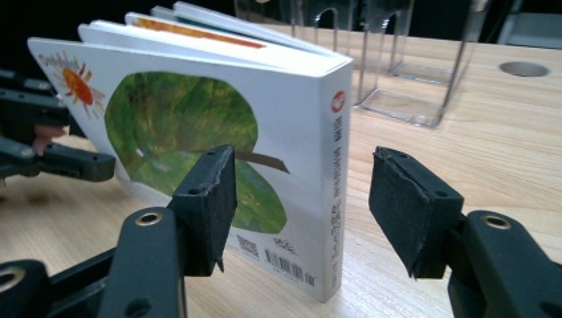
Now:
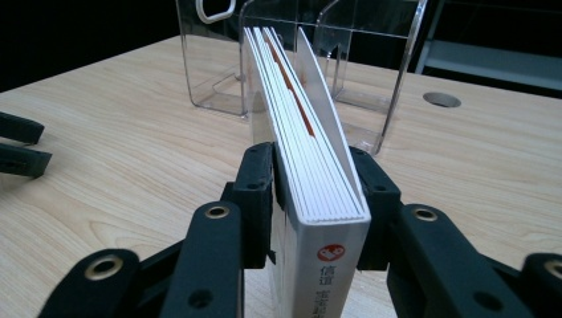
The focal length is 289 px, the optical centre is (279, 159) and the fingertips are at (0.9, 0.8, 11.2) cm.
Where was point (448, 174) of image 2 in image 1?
[526, 146]
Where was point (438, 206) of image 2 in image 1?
[510, 181]
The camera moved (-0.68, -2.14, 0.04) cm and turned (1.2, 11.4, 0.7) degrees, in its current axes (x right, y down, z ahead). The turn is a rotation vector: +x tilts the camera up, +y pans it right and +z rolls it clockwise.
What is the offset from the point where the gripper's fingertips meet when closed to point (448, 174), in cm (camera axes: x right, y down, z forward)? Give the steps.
In image 1: (526, 146)
Lens distortion: small
With the camera's turn undone = (526, 146) rotated by (-1.2, -11.4, -0.7) degrees = (440, 151)
Shift in y = 151 - 174 = -23 px
Pixels from centre = 151 - 159 = -8 px
Depth = (focal length × move down - pixels from centre × move ahead) / shift = (289 × (-2.14) - (-8) × 0.04) / (-23) = (-618.46 - (-0.32)) / (-23) = -618.14 / (-23) = 26.9 cm
Right of the camera ≈ 15.9 cm
Down from the camera ≈ 1.3 cm
Offset = (right, down, depth) - fingertips = (15.9, 1.3, 26.9) - (0.9, 0.8, 11.2) = (15.0, 0.5, 15.7) cm
If I closed now, would that point be between the fingertips? no
